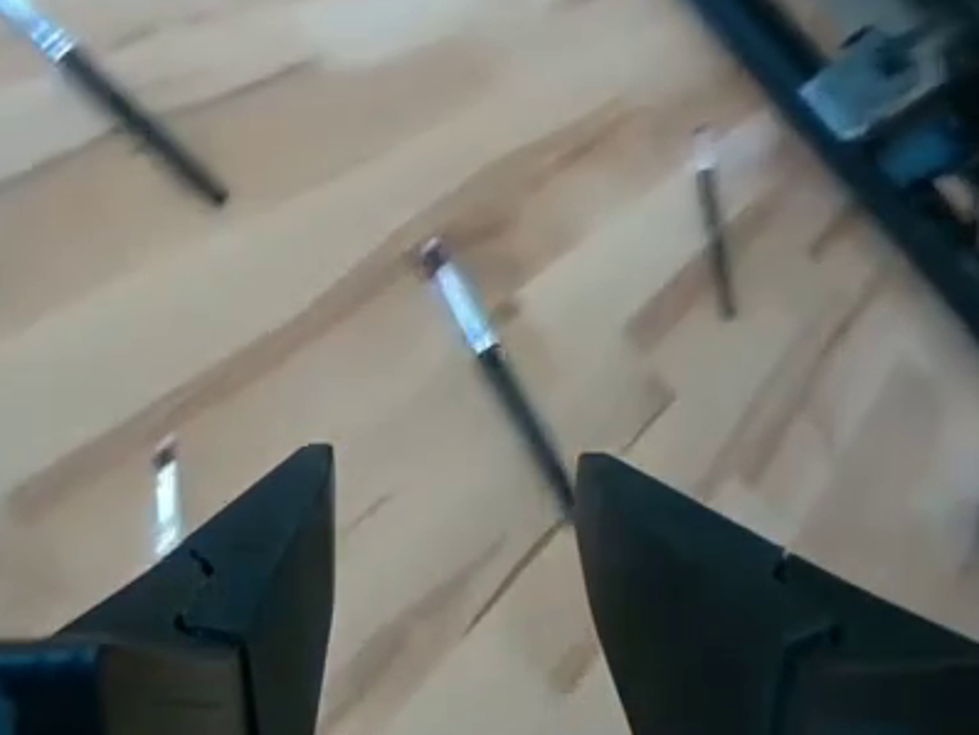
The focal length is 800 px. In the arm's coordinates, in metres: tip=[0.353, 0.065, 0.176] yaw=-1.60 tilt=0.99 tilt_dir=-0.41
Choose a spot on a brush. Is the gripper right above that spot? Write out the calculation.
Brush: pixel (491, 363)
Going straight down, the gripper lands at: (152, 669)
Error right in the image ≈ 0.121 m
Error up in the image ≈ 0.130 m
Image right, in the arm's axes = (cos(yaw), sin(yaw)) = (cos(-1.60), sin(-1.60)) = (-0.029, -1.000)
Image up, in the arm's axes = (-sin(yaw), cos(yaw)) = (1.000, -0.029)
Move = error right × image right + error up × image up = 0.121 × (-0.029, -1.000) + 0.130 × (1.000, -0.029) = (0.126, -0.125) m
New position = tip + move = (0.353, 0.065) + (0.126, -0.125) = (0.479, -0.060) m
Distance to move = √(0.126² + (-0.125)²) = 0.177 m
Lined up (within 0.02 m)? 0.177 ≥ 0.02, so no
